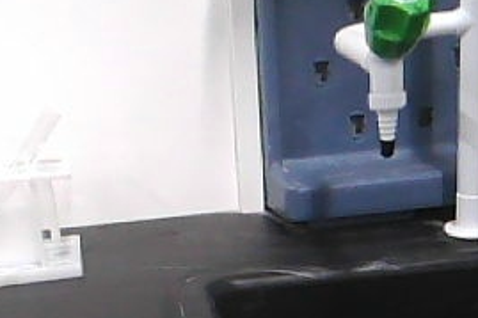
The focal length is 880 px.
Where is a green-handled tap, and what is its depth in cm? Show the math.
Pixel: (400, 2)
Edges: (369, 2), (426, 21)
Size in the image = √((426 − 369)² + (21 − 2)²) = 60 px
Real size ≈ 3.7 cm
Distance from the camera = focal length × real size ÷ size in the image = 880 × 3.7 ÷ 60 = 54.3 cm
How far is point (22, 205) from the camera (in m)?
0.778
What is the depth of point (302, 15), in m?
0.850
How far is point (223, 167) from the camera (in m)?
0.923
